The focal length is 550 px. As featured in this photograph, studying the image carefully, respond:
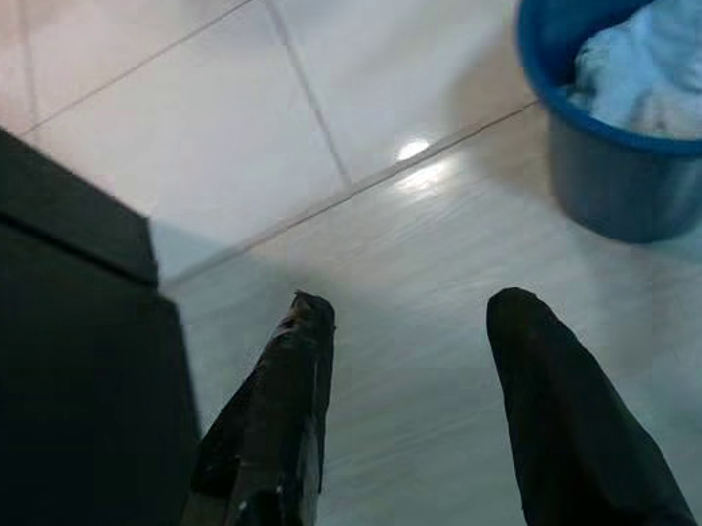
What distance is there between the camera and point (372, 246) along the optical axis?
733mm

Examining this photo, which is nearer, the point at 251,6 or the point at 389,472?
the point at 389,472

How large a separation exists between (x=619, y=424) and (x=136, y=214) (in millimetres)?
884

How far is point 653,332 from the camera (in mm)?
586

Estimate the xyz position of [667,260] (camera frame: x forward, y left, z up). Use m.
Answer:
(0.607, -0.355, 0.002)

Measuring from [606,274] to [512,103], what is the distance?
273mm

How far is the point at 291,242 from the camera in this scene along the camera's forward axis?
0.78 m

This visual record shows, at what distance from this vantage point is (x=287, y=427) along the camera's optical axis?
68 millimetres

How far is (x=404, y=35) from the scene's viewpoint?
2.798 feet

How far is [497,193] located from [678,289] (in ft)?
0.77

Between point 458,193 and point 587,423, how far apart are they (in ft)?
2.20

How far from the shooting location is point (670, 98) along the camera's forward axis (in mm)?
534

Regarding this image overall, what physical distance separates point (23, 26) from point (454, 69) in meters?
0.95

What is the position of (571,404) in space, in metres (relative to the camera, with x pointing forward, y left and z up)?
(0.071, -0.029, -0.018)

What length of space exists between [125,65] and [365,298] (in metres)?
0.68

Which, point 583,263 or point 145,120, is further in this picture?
point 145,120

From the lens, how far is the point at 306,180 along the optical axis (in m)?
0.81

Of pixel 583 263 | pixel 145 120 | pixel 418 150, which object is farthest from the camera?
pixel 145 120

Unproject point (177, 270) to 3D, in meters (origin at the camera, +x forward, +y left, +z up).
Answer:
(0.823, 0.258, -0.011)

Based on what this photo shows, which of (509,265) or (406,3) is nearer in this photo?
(509,265)

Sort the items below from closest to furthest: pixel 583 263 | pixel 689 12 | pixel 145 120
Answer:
1. pixel 689 12
2. pixel 583 263
3. pixel 145 120

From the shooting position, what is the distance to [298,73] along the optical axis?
2.911 ft

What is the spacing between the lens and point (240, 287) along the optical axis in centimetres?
77.9
